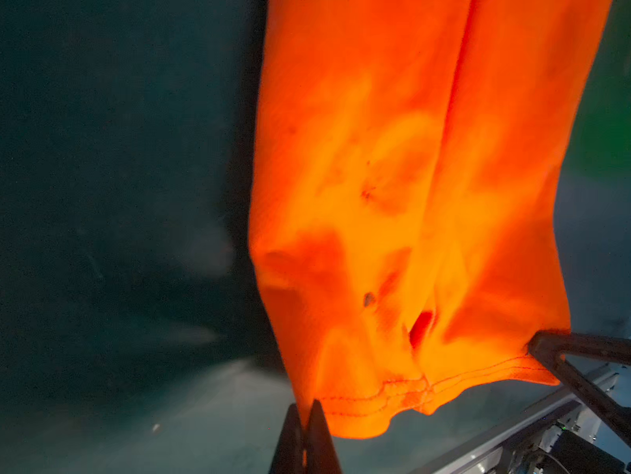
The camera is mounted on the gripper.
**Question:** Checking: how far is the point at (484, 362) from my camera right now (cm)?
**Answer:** 17.5 cm

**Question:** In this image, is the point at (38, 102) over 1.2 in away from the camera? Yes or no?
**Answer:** yes

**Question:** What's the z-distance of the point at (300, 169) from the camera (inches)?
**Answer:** 3.6 in

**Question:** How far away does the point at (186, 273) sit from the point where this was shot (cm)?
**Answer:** 9.4 cm

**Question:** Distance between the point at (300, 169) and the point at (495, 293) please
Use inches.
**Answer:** 6.1 in

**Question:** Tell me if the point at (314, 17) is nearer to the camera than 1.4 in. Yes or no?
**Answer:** no

